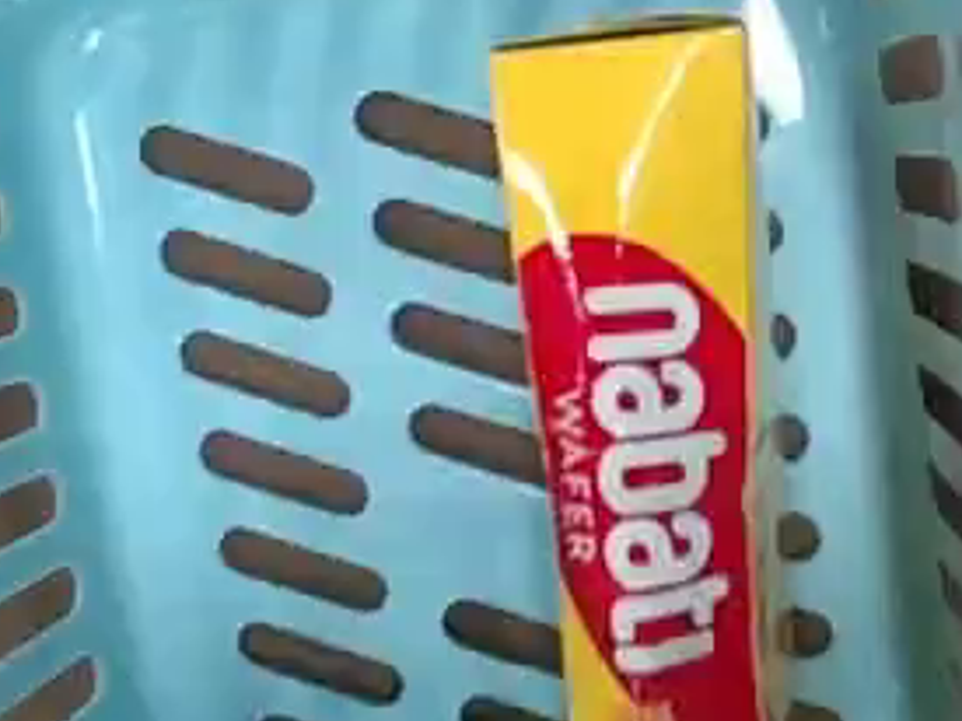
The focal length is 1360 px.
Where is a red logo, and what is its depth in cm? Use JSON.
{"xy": [641, 362], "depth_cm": 18.6}
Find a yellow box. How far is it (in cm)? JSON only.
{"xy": [624, 124], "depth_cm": 18.3}
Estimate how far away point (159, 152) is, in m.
0.283
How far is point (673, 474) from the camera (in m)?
0.188
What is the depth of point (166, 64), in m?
0.279
